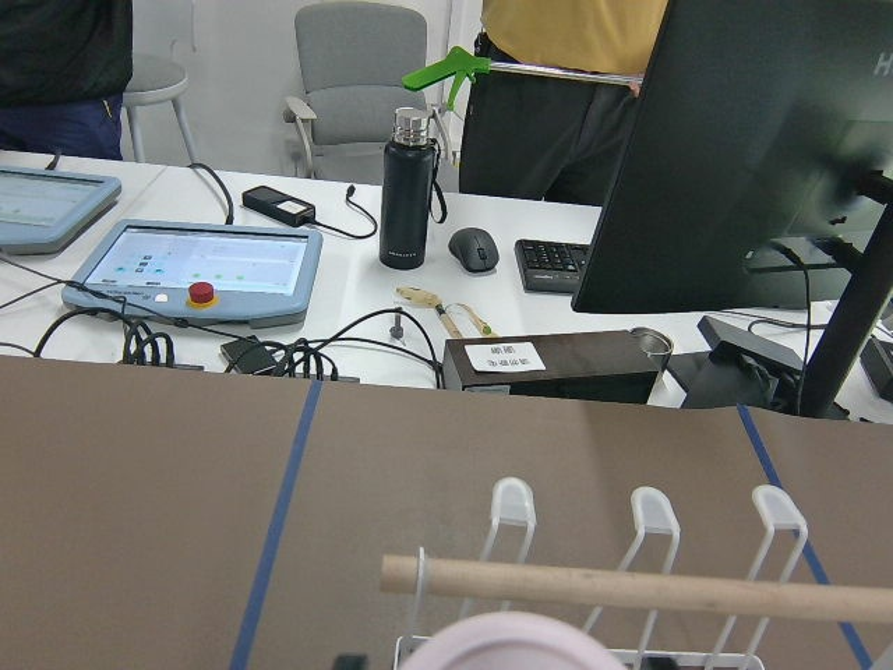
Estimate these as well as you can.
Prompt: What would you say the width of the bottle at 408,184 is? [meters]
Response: 0.067 meters.

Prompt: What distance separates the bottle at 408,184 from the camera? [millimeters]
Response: 895 millimeters.

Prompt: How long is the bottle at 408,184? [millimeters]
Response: 229 millimeters.

